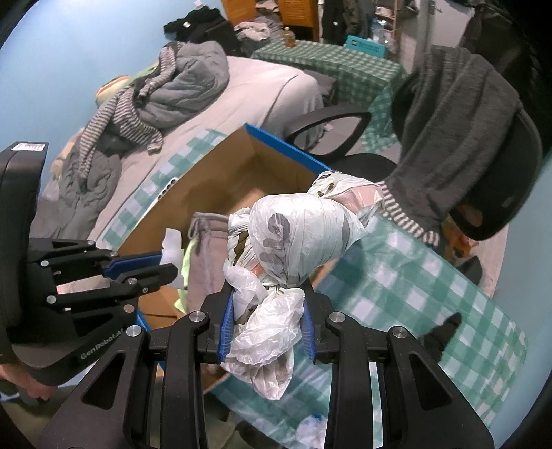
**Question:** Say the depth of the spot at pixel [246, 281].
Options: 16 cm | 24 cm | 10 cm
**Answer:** 10 cm

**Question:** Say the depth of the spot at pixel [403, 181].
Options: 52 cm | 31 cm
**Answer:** 52 cm

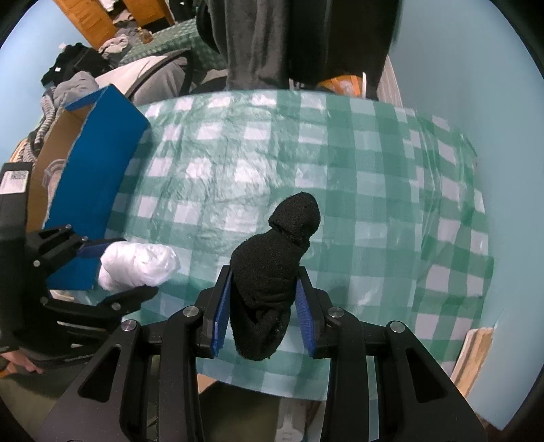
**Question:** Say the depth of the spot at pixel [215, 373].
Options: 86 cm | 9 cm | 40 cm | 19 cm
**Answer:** 19 cm

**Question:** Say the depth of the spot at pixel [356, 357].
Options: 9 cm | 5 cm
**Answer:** 5 cm

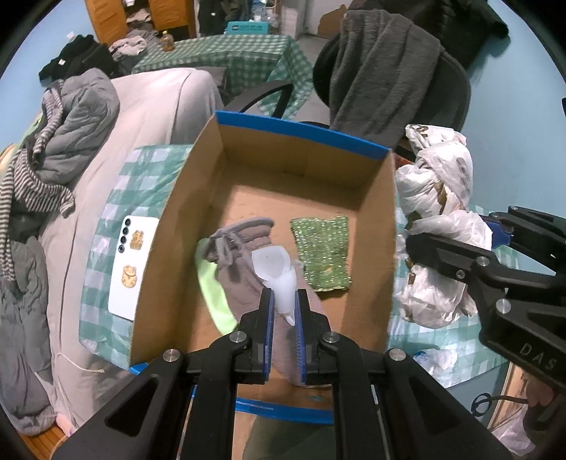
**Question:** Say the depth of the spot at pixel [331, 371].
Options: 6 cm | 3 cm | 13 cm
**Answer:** 6 cm

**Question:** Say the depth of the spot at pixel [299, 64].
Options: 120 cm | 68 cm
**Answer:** 120 cm

